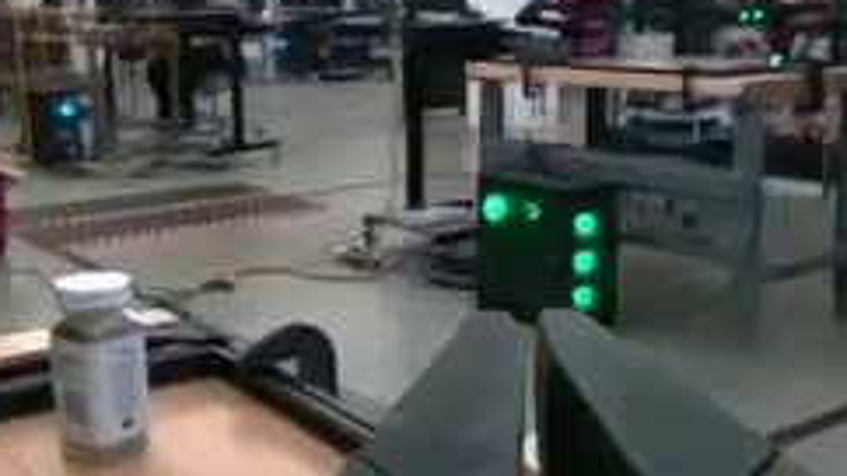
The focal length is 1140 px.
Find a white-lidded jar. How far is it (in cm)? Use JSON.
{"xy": [103, 400], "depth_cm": 69.5}
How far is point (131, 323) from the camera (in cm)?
70.6
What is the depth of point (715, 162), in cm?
407.3
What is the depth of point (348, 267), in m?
4.77
